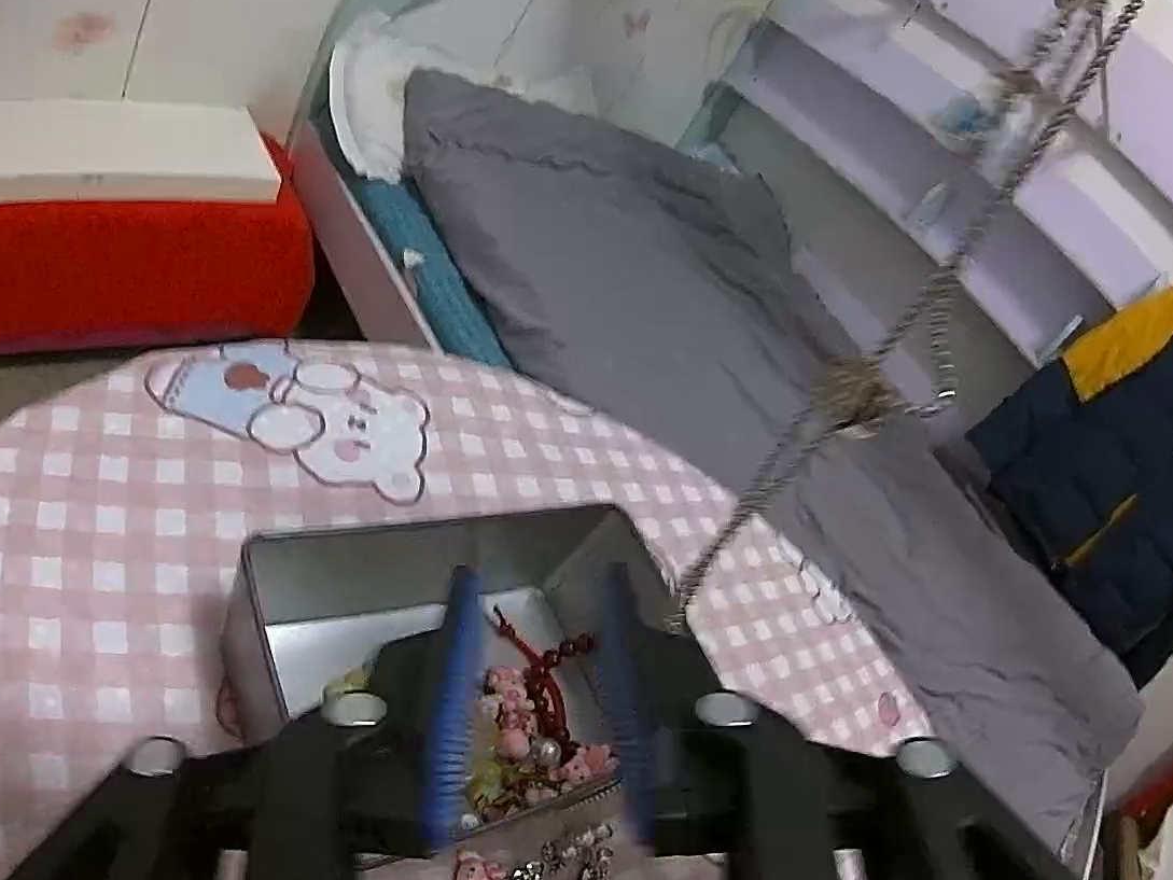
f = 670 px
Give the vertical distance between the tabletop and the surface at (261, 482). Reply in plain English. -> Its height is 0 mm.
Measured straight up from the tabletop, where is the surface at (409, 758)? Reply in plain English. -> Its height is 144 mm.
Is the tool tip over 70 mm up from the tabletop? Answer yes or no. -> Yes
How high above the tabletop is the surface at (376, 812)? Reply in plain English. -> Its height is 145 mm.
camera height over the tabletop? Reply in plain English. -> The camera is at 222 mm.
